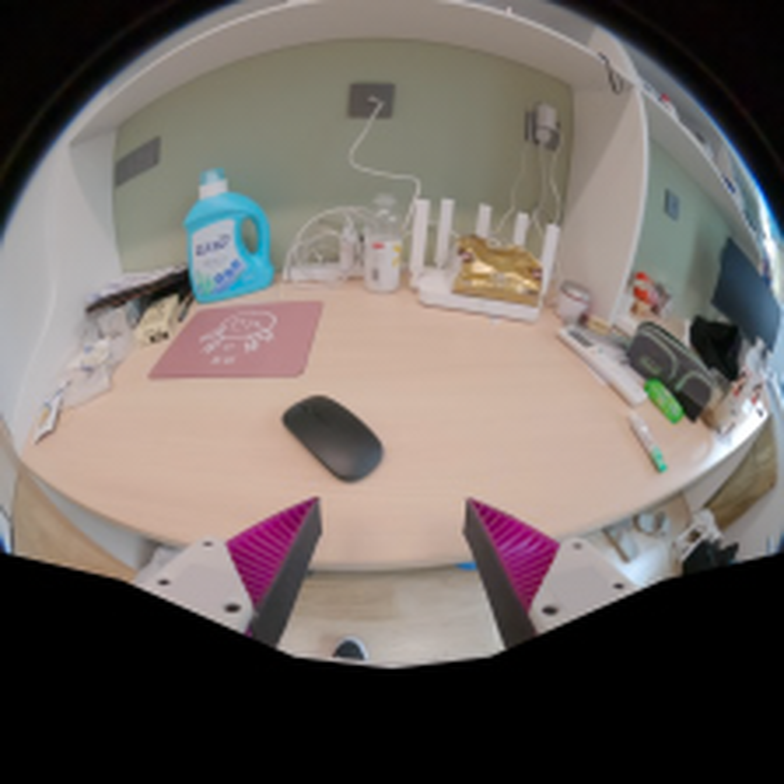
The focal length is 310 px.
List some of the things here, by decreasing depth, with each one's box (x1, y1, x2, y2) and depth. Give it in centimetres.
blue detergent bottle: [186, 168, 273, 304]; 48.9 cm
clear plastic bottle: [364, 192, 402, 294]; 48.2 cm
gold foil bag: [452, 234, 542, 308]; 47.2 cm
pink mouse pad: [150, 301, 322, 378]; 42.2 cm
white remote control: [560, 326, 648, 406]; 37.1 cm
black computer mouse: [284, 396, 382, 483]; 28.3 cm

